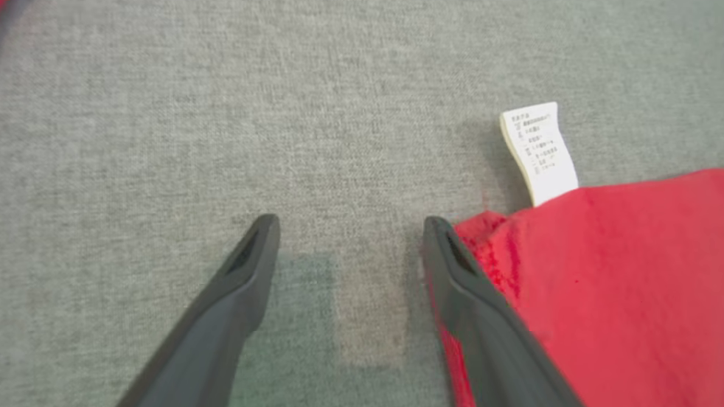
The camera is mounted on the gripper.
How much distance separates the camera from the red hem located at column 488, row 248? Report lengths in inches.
4.4

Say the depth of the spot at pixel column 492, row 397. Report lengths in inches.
2.6

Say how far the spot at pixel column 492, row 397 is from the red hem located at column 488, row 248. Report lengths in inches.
2.1

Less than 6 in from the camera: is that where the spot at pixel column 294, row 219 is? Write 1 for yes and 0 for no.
1

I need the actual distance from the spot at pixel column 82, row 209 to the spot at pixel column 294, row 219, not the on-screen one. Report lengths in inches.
2.3

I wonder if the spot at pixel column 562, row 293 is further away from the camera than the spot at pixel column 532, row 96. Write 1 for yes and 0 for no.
0

